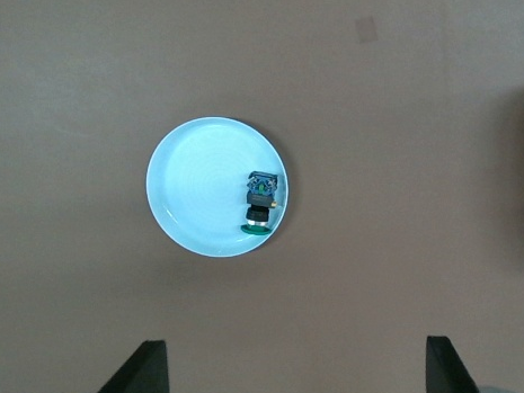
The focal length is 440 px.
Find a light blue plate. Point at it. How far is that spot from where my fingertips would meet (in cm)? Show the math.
Where the fingertips would meet: pixel (299, 345), depth ≈ 16.4 cm
Light blue plate: pixel (202, 164), depth ≈ 57.5 cm
Forward = object depth − fingertip depth = 57.5 − 16.4 = 41.1 cm
Right of the fingertips ≈ -15.4 cm
Down from the fingertips ≈ -8.3 cm
Total distance = √(forward² + right² + down²) = √(41.1² + (-15.4)² + (-8.3)²) = 44.7 cm
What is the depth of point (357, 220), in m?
0.582
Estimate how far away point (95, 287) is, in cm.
61.0
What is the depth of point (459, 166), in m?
0.566
